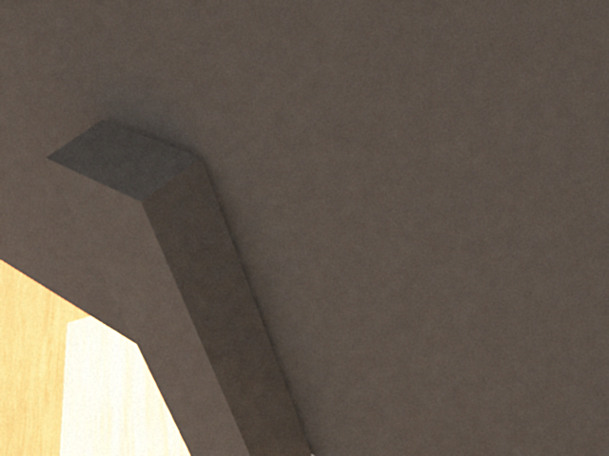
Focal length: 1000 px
Is the surface at (101, 94) or the surface at (305, 454) the nearer one?
a) the surface at (101, 94)
b) the surface at (305, 454)
a)
How far apart, point to point, are the surface at (292, 442) and the surface at (218, 338)?
a) 3.3 cm
b) 7.0 cm
b)
For the log: distance between the surface at (305, 454) and the surface at (273, 365)?
a) 10.5 cm
b) 5.1 cm
c) 21.4 cm
b)
Distance of the surface at (218, 338) from the lens?
a) 34.3 cm
b) 105.3 cm
c) 72.5 cm
d) 49.9 cm
a)
